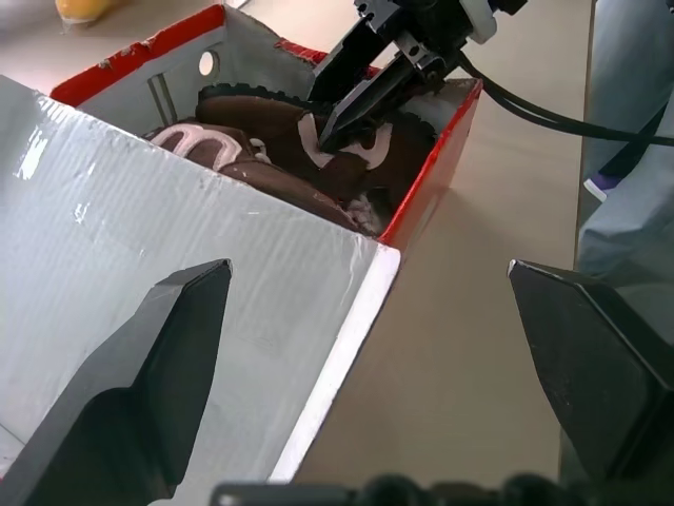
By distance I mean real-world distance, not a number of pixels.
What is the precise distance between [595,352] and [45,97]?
0.709 ft

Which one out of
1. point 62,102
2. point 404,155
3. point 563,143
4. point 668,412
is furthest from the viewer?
point 563,143

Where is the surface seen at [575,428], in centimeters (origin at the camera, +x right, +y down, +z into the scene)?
(4.5, 3.2, 7.7)

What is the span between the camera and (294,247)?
134mm

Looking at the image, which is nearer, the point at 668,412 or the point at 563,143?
the point at 668,412

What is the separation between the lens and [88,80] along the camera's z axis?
19.6cm

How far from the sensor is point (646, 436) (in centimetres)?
6.1

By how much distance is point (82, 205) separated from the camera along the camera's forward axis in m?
0.157

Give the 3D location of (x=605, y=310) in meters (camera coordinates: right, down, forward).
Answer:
(0.046, 0.009, 0.070)

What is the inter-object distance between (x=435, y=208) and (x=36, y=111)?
207 millimetres

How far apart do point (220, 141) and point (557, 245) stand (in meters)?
0.208

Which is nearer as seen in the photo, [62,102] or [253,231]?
[253,231]

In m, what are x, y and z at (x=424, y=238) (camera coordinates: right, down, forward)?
(0.053, -0.010, 0.252)

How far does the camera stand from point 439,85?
0.216 metres

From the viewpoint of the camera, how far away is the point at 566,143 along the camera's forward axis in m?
0.316

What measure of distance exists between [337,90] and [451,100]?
0.067 metres

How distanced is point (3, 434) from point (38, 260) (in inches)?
2.51

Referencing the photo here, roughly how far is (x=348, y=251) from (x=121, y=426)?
0.267ft

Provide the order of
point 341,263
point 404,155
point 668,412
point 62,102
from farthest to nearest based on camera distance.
point 404,155, point 62,102, point 341,263, point 668,412

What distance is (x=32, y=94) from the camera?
17.6 centimetres

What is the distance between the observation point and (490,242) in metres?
0.254

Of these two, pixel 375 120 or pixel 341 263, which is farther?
pixel 375 120

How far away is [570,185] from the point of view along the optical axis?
0.290 m
